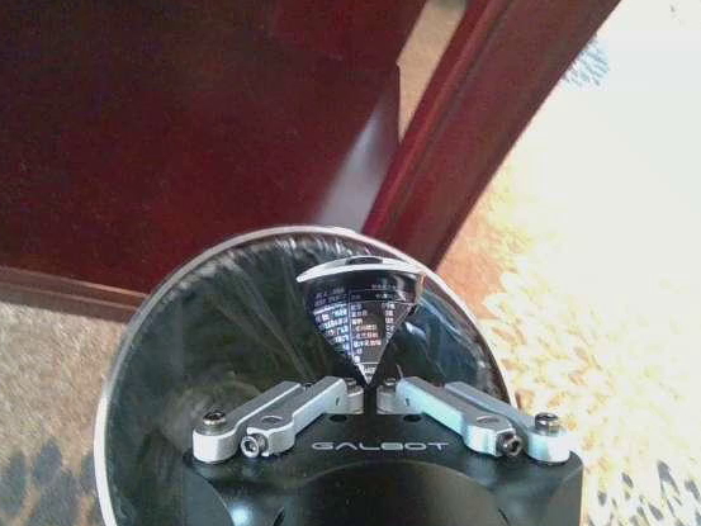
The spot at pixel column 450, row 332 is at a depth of 13.0 in.
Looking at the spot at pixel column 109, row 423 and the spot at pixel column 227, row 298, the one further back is the spot at pixel column 227, row 298.
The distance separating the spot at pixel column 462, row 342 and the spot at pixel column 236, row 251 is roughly 6.1 in.
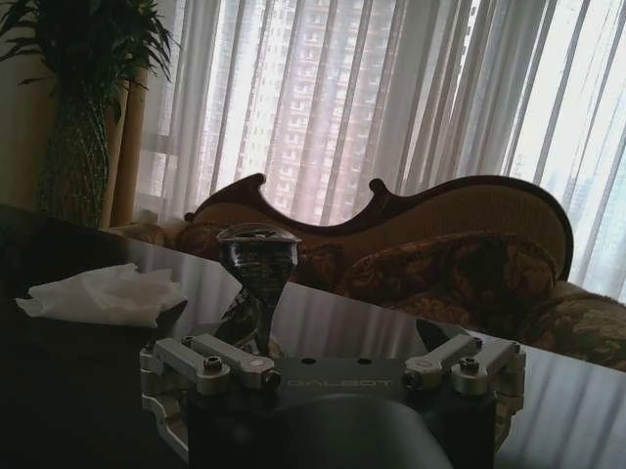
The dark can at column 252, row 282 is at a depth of 8.8 in.
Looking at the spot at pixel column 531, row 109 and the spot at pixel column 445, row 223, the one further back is the spot at pixel column 531, row 109.
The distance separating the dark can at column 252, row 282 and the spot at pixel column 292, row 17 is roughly 92.4 in.
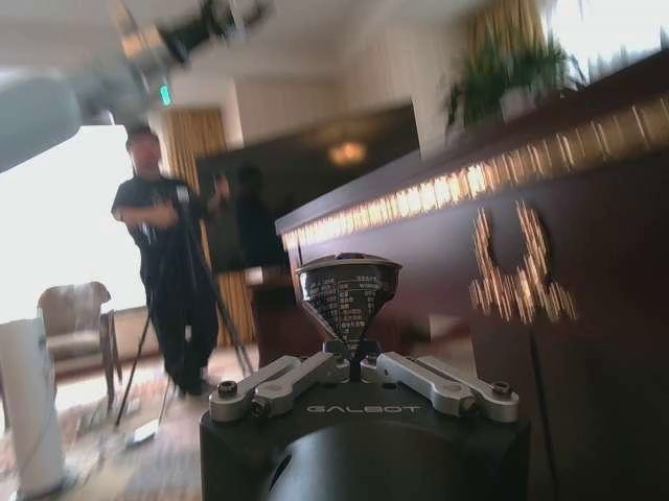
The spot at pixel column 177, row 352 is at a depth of 91.8 in.
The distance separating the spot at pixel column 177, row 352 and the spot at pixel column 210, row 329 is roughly 8.7 in.
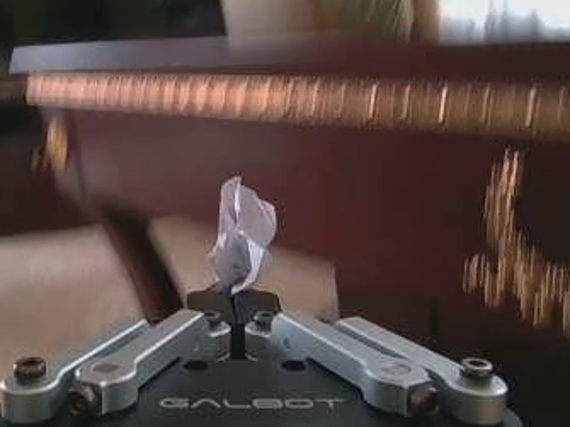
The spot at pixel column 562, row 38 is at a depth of 11.4 in.
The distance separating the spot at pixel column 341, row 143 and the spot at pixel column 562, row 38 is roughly 5.5 in.
